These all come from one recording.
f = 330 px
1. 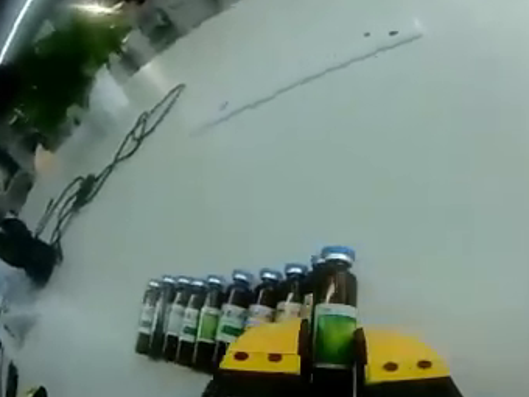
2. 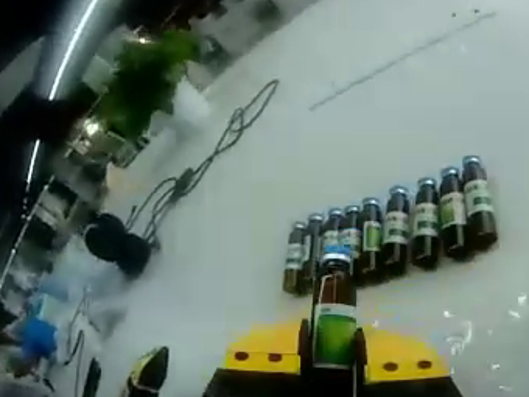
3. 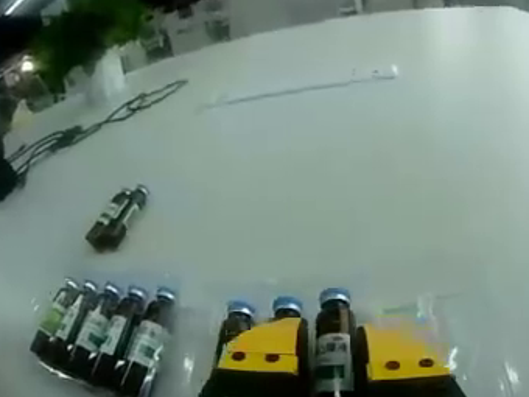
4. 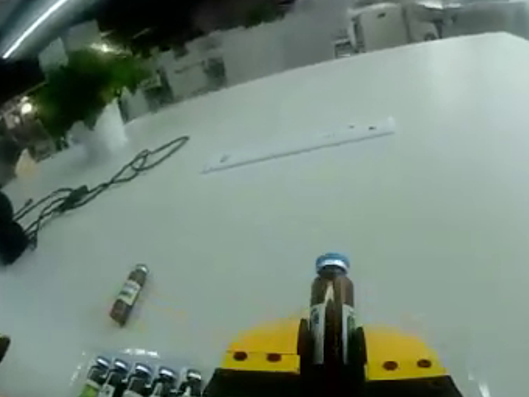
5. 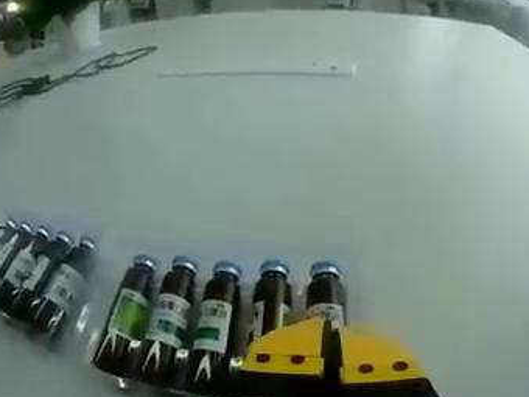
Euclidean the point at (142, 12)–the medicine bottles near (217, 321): 5259mm
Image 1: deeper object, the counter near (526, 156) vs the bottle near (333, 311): the counter
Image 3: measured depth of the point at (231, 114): 420mm
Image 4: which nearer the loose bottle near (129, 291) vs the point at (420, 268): the point at (420, 268)
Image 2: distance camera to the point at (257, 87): 706mm
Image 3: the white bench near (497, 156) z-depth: 205mm
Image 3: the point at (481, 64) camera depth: 347mm
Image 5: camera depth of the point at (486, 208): 192mm
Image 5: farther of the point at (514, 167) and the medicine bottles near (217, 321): the point at (514, 167)
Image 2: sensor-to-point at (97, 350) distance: 611mm
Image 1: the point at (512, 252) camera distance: 131mm
